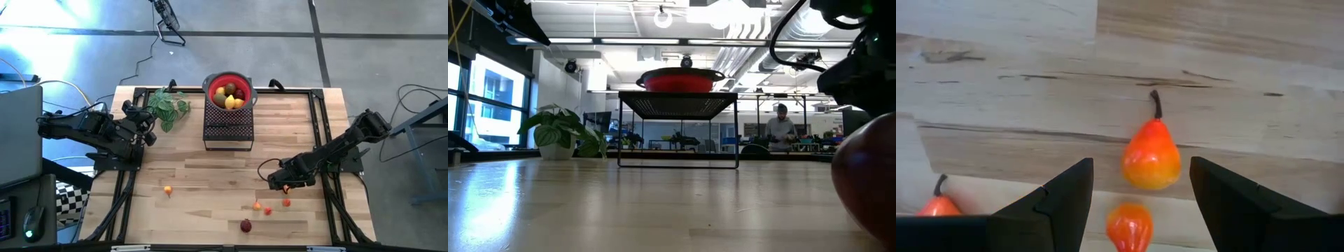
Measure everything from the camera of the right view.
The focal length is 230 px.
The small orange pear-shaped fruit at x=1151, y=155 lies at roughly 109 millimeters from the camera.
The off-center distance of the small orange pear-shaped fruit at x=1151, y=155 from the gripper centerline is 3 millimeters to the right.
